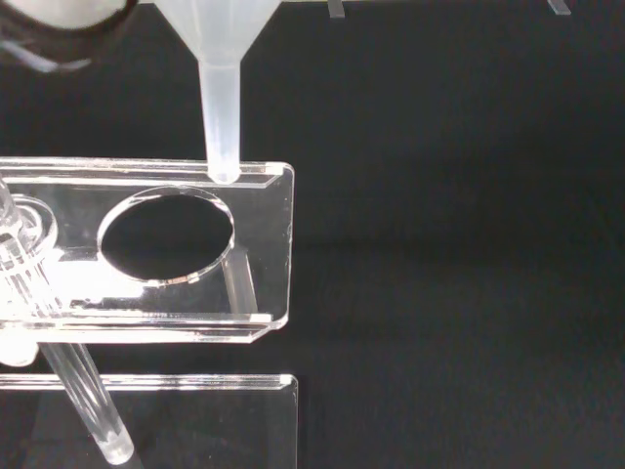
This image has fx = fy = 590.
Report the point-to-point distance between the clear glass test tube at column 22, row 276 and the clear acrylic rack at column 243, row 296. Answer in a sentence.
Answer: The distance separating the clear glass test tube at column 22, row 276 and the clear acrylic rack at column 243, row 296 is roughly 2.8in.
